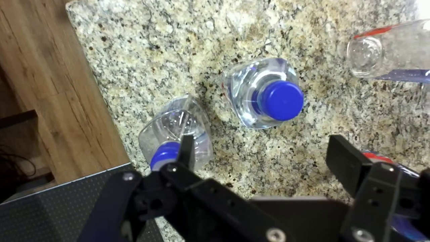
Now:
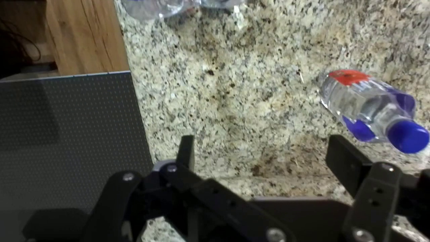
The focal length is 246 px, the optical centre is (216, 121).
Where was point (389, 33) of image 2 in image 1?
[388, 111]
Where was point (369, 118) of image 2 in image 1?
hidden
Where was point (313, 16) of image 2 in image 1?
[314, 113]
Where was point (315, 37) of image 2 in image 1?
[322, 129]
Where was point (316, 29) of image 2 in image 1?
[320, 123]
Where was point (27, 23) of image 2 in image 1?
[20, 142]
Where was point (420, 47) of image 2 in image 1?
[419, 116]
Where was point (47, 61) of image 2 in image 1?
[43, 173]
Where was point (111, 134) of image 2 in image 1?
hidden
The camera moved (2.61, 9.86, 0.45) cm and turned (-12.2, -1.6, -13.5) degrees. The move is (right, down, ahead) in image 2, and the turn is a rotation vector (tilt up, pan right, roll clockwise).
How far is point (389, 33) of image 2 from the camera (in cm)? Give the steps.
In image 1: (388, 111)
Lens distortion: small
With the camera's turn undone = (388, 111) rotated by (12.2, 1.6, 13.5) degrees = (405, 100)
Shift in y = 100 - 33 = 67 px
Pixels from centre = 100 - 121 = -21 px
Depth = (focal length * move down - pixels from centre * move ahead) / shift = (246 * 9.86 - (-21) * 0.45) / 67 = (2425.56 - (-9.45)) / 67 = 2435.01 / 67 = 36.3 cm
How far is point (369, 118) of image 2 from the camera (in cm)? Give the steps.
In image 1: hidden, so can't triangulate
Depth: about 27.5 cm
